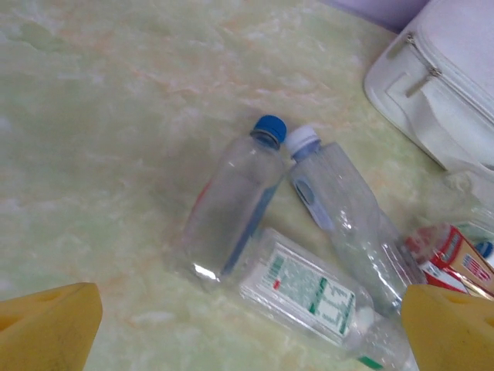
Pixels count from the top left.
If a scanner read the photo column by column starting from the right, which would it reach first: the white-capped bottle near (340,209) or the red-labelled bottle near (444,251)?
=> the red-labelled bottle
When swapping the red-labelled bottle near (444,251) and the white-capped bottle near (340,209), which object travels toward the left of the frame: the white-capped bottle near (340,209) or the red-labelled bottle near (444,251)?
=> the red-labelled bottle
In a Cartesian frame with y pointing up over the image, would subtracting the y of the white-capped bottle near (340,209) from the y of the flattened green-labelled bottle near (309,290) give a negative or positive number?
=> negative
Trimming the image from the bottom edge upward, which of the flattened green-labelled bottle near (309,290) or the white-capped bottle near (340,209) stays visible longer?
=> the white-capped bottle
